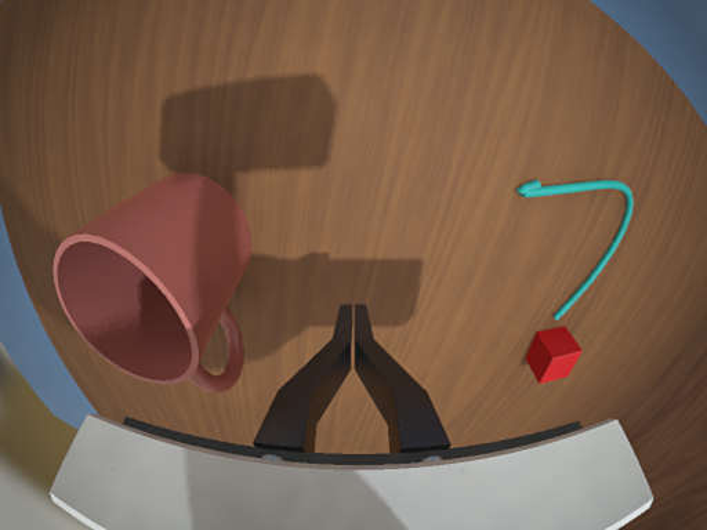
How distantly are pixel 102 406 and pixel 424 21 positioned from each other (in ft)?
1.859

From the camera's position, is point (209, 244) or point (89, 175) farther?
point (89, 175)

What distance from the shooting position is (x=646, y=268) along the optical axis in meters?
0.184

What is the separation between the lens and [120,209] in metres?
0.095

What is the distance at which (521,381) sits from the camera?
250mm

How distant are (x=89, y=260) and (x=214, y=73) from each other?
11.5 centimetres

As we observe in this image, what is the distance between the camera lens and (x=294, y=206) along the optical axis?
0.158 m

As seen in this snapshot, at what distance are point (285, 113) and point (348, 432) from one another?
300 mm

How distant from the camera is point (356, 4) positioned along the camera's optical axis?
0.339 feet

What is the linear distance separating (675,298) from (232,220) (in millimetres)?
474

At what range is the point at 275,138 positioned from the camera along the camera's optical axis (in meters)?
0.138

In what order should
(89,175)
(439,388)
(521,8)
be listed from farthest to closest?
(439,388)
(89,175)
(521,8)

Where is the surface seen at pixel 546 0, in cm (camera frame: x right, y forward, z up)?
(10.7, 9.2, 14.7)

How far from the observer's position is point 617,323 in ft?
0.716

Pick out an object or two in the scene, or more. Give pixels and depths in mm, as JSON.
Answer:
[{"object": "mug", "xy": [181, 258], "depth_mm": 99}, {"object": "block", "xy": [553, 354], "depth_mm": 188}]

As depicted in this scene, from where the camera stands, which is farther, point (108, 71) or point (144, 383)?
point (144, 383)

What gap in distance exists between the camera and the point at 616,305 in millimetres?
205

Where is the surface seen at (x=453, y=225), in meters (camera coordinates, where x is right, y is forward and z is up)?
(0.058, 0.165, 0.023)
